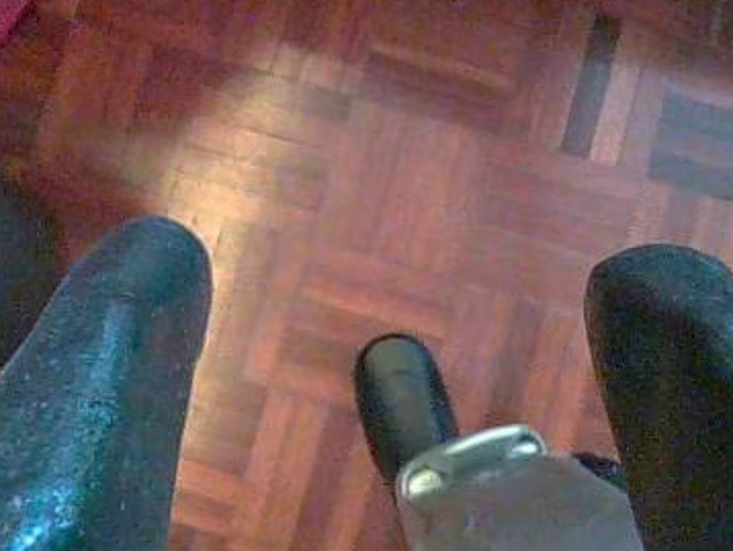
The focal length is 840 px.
The estimated distance from the surface at (283, 306) to the surface at (25, 140) is 0.260 meters.
In camera coordinates, the surface at (547, 144) has a depth of 0.690 meters.
The surface at (387, 173) has a depth from the camera of 0.686 meters.
From the viewpoint of this photo, the surface at (11, 463) is 0.059 meters away.
The camera sees the surface at (451, 66) at a depth of 0.685 meters.
The 3D distance between the surface at (387, 173) and the surface at (547, 144) comes to 0.135 meters.
From the look of it, the surface at (25, 140) is 0.682 meters from the camera.
